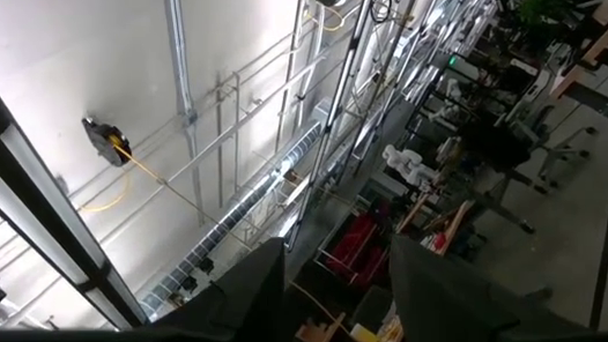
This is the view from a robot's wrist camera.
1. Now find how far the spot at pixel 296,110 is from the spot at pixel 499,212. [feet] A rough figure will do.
approx 9 feet
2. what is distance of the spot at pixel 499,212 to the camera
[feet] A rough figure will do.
The camera is 11 feet from the spot at pixel 499,212.
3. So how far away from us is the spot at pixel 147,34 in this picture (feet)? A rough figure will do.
Looks like 8 feet.
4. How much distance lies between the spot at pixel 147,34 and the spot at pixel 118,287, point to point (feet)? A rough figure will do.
About 5 feet.
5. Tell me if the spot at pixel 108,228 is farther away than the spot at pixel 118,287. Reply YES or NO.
YES
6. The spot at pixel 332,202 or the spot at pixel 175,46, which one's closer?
That would be the spot at pixel 175,46.
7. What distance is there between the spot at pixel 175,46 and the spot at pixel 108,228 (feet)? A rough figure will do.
approx 5 feet
